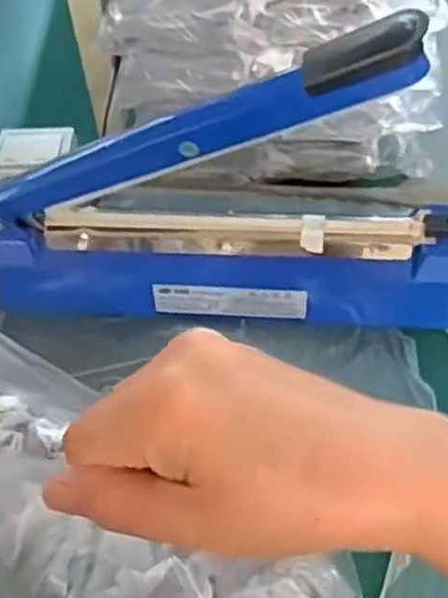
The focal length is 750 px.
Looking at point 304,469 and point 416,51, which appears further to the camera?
point 416,51

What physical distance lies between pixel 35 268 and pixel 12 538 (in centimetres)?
36.1

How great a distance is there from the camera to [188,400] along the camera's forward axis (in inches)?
8.76

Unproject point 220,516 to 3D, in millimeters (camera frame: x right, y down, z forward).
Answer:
(-1, 66, 229)

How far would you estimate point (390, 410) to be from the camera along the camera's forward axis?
233 mm

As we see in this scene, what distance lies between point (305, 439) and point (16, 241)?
0.458 meters

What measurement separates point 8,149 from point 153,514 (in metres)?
0.709

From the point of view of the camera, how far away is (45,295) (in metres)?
0.664

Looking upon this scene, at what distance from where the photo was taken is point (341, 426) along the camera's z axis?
0.229 meters

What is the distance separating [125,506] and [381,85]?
33.5 cm

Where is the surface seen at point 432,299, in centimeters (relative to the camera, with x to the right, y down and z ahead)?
(17.7, 0.1, 63.7)

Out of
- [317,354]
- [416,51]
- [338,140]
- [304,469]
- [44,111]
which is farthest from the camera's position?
[44,111]

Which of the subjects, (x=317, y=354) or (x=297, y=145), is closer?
(x=317, y=354)

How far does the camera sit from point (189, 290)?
64.1 centimetres

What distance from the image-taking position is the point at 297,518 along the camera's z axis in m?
0.220

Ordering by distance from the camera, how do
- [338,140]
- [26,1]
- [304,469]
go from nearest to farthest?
[304,469] < [338,140] < [26,1]

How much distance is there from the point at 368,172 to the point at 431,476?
0.609 metres

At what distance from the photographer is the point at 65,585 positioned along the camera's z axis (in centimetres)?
30.4

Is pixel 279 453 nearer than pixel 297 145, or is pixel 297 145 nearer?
pixel 279 453

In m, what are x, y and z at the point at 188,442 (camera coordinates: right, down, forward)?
(-0.010, 0.042, 0.220)

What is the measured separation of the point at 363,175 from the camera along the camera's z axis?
0.805 meters

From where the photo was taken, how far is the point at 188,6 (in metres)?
0.690

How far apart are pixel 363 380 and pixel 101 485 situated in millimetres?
408
